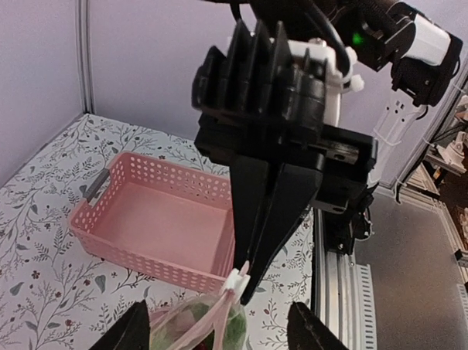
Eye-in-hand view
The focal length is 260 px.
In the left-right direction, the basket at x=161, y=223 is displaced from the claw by 11.1 centimeters to the left.
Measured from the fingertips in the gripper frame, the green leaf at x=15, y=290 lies 34.9 centimeters to the left, 22.4 centimeters down and 15.8 centimeters forward.
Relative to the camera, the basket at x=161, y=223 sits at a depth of 49.8 centimeters.
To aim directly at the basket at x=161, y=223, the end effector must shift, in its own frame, down.
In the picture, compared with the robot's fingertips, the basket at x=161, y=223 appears higher.
